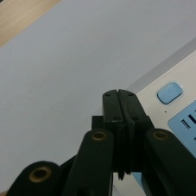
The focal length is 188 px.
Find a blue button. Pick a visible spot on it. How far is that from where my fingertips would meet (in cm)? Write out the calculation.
Where the fingertips would meet: pixel (118, 105), depth ≈ 11.4 cm
Blue button: pixel (169, 92), depth ≈ 14.5 cm
Forward = object depth − fingertip depth = 14.5 − 11.4 = 3.1 cm
Right of the fingertips ≈ 4.2 cm
Down from the fingertips ≈ -0.7 cm
Total distance = √(forward² + right² + down²) = √(3.1² + 4.2² + (-0.7)²) = 5.3 cm
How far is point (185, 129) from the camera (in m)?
0.137
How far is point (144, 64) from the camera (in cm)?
19.1
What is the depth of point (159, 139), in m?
0.070
